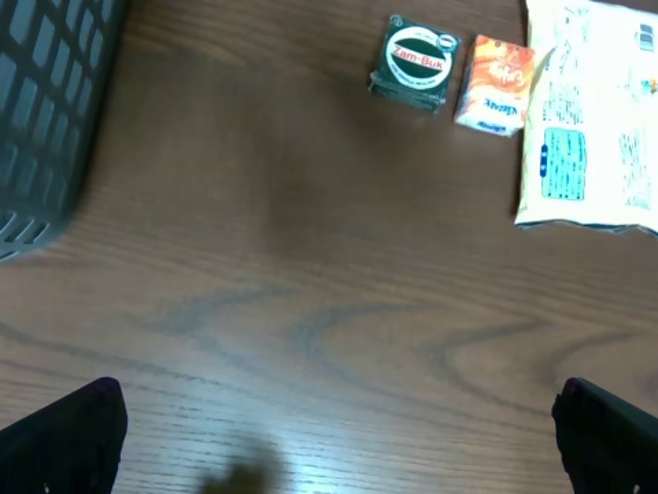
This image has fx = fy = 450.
[request] Which side of the barcode at x=644, y=36, right or left in the camera view, faces away from the green packet at x=410, y=77?
[reply] right
[request] In image pixel coordinates, with x growing rightward, does the green packet at x=410, y=77 have a smaller x value than the barcode at x=644, y=36?
[reply] yes
